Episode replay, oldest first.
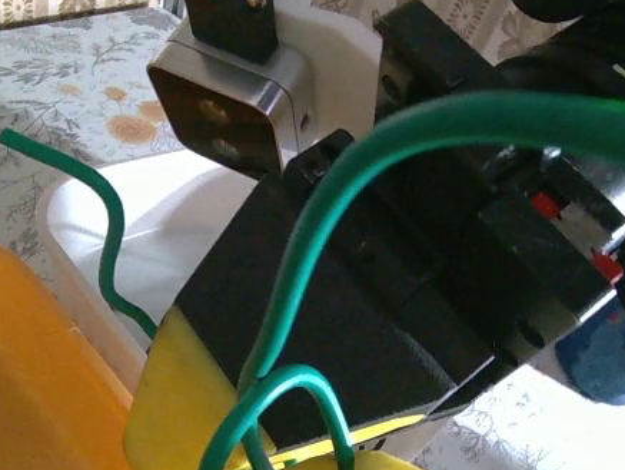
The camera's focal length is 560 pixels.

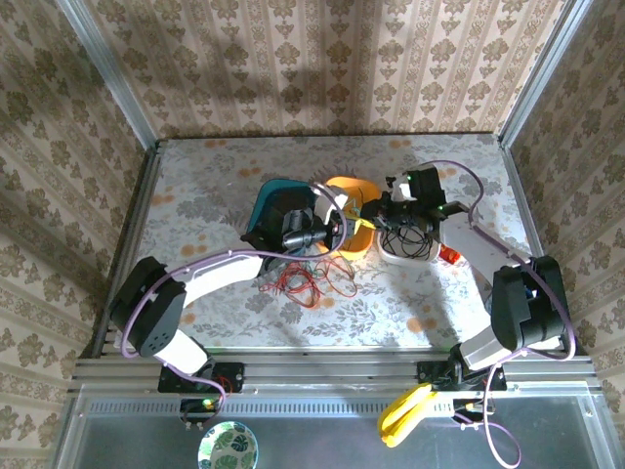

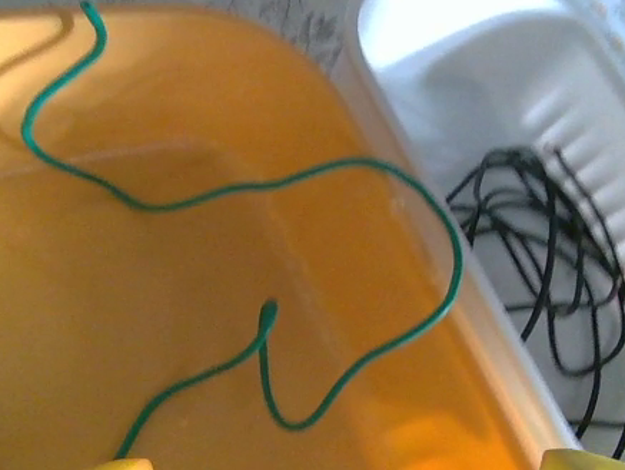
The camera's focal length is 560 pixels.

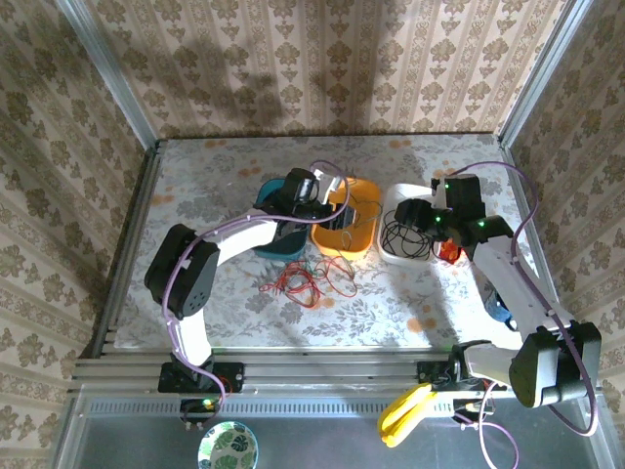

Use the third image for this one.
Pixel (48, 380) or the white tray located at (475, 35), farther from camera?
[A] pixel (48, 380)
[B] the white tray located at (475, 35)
[B]
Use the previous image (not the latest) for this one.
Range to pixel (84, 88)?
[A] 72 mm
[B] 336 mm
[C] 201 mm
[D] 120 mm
[C]
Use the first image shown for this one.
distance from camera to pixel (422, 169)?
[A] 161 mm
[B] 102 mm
[B]
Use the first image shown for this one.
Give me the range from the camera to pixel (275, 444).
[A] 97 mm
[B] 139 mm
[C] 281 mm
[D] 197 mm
[A]
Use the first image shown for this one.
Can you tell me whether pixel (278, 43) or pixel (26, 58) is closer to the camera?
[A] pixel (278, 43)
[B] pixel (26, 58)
[A]
